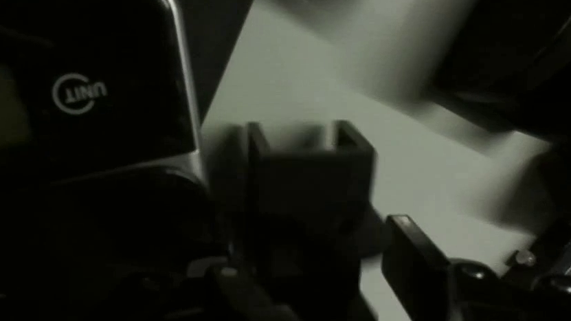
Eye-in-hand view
Ranking the point at x=230, y=187 and the point at x=312, y=179 by distance from the camera, which comes out farther?
The point at x=230, y=187.

Please tell me the depth of the point at x=333, y=72 as seen from the camera. Measure in cm.
About 17.8 centimeters.

What's the camera depth reading for the point at x=363, y=252 in cm?
About 16.4 centimeters.

Depth-wise, which is further back, the point at x=5, y=86 or the point at x=438, y=96?
The point at x=438, y=96.

depth of the point at x=539, y=84
Measure in cm.
About 15.9 centimeters.

For the log: distance between the point at x=333, y=72 and the point at x=363, y=252 in cm?
About 6.2 centimeters.

